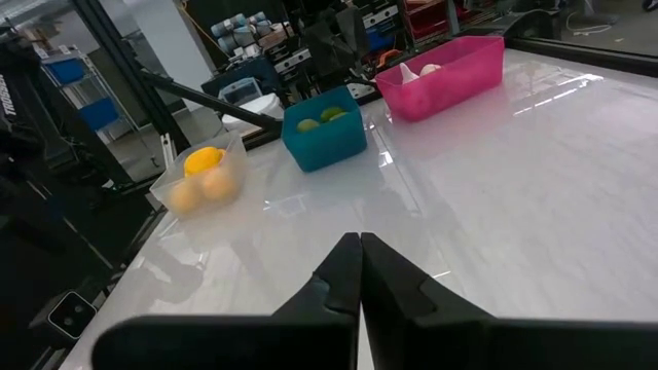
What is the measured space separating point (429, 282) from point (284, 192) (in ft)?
1.421

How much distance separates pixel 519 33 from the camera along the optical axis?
652 millimetres

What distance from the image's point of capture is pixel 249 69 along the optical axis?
2542 millimetres

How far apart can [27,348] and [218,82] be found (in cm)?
248.2

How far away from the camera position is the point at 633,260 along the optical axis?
21.5cm

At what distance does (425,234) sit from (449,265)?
0.150 ft

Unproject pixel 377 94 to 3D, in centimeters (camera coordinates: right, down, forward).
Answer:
(9.9, -19.5, 70.6)

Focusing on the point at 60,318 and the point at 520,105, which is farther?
the point at 520,105

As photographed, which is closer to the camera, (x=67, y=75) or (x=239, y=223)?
(x=239, y=223)

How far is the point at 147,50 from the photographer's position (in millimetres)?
4251

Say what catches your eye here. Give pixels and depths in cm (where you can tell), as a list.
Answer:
- teal basket (326, 136): 48.9 cm
- pink basket (442, 74): 49.8 cm
- clear basket (203, 178)

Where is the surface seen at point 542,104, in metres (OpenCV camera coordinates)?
(0.273, -0.106, 0.428)

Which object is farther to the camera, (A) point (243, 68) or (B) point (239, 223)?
(A) point (243, 68)

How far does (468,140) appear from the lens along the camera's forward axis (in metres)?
0.422

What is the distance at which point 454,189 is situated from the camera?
0.349 meters

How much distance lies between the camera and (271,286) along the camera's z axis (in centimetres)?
32.9

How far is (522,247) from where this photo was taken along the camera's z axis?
256 millimetres

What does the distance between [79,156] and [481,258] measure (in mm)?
835
